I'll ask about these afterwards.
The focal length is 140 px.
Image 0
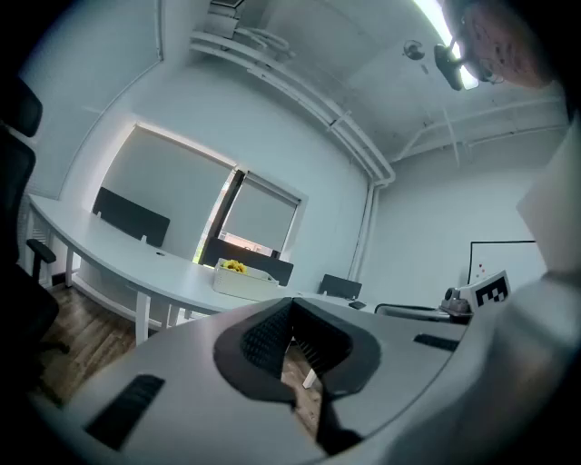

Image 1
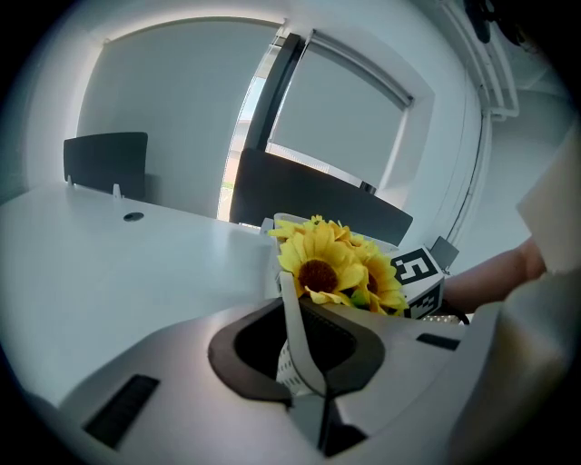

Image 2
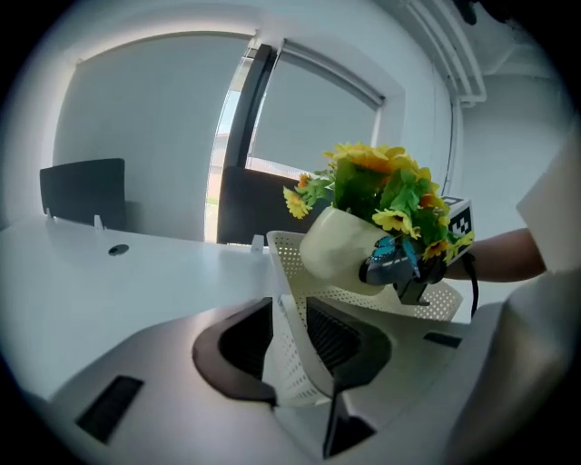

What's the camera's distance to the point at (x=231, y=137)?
20.5in
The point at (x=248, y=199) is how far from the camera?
14.9in
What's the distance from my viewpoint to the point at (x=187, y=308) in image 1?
6.5in
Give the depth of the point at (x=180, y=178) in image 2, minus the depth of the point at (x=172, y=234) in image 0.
-21.4in
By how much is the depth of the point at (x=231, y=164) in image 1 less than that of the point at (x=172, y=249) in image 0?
17.3in
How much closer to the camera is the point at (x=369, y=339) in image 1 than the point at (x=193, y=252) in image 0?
40.4in
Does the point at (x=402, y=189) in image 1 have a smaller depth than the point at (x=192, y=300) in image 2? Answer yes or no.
no
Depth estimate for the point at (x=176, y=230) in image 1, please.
12.5in
